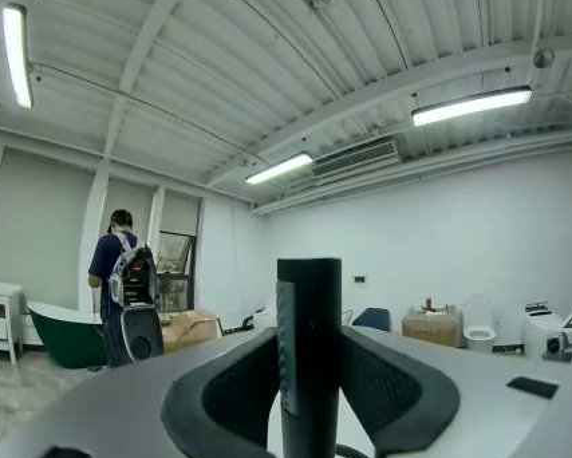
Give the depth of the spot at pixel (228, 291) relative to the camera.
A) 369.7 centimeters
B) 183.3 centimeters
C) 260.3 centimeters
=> A) 369.7 centimeters
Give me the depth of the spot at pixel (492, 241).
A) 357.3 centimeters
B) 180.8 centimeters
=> B) 180.8 centimeters
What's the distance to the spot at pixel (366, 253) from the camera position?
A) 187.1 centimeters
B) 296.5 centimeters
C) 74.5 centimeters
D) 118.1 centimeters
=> B) 296.5 centimeters
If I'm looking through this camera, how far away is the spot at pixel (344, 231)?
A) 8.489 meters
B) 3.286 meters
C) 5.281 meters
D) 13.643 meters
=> B) 3.286 meters
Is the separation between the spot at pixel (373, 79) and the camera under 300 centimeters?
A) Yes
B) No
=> A) Yes
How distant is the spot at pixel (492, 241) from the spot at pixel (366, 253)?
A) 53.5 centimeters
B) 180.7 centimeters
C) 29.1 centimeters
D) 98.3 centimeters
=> B) 180.7 centimeters
